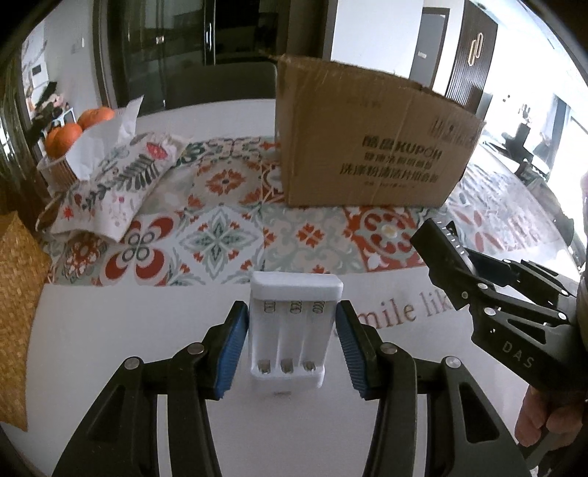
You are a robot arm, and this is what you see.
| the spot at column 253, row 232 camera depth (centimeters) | 22 |
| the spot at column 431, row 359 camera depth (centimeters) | 15 |
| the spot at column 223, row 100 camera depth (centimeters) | 55 |
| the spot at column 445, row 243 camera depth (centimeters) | 13 |
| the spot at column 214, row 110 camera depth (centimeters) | 47 |
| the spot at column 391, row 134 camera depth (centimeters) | 18 |
